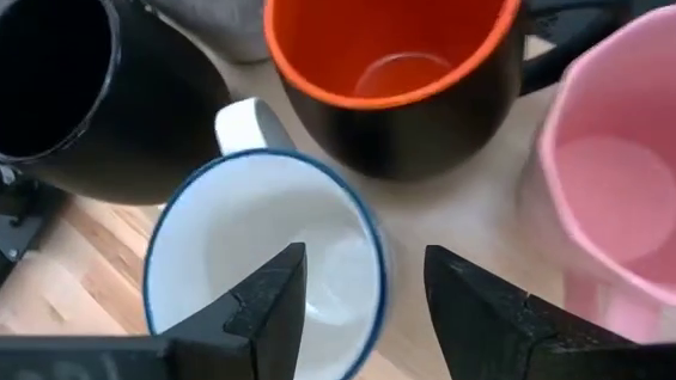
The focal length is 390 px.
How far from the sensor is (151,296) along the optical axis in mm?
124

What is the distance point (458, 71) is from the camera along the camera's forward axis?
0.366 feet

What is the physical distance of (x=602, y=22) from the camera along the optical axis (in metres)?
0.136

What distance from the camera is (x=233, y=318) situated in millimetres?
64

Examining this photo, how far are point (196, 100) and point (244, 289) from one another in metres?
0.135

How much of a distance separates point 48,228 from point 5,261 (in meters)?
0.063

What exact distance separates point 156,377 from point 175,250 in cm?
10.5

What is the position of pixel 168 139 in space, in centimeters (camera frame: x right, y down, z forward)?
(-7.8, -2.3, 17.6)

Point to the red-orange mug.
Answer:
[391, 37]

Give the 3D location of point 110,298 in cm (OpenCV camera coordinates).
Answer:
(-26.1, 12.4, 43.6)

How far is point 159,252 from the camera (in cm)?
12.7

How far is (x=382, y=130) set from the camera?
0.126 metres

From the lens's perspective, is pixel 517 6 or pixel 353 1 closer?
pixel 517 6

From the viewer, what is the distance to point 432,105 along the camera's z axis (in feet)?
0.384

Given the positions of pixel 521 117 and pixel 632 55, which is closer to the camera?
pixel 632 55

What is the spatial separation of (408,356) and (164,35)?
1.016 feet

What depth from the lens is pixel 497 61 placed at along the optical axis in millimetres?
118

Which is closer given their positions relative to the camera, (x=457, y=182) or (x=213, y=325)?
(x=213, y=325)
